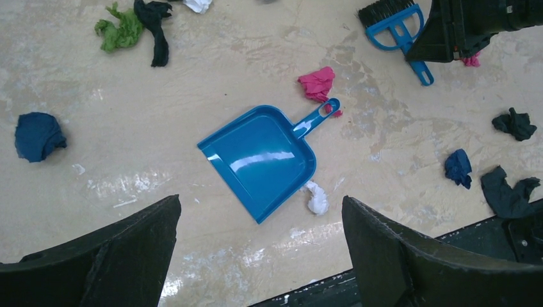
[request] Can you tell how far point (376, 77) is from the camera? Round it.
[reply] 42 cm.
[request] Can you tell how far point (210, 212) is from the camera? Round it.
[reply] 34 cm.
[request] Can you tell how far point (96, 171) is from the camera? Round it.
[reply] 32 cm.
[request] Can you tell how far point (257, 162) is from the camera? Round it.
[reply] 36 cm.
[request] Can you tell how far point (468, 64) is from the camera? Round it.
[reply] 46 cm.
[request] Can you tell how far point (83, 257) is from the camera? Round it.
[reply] 7 cm.
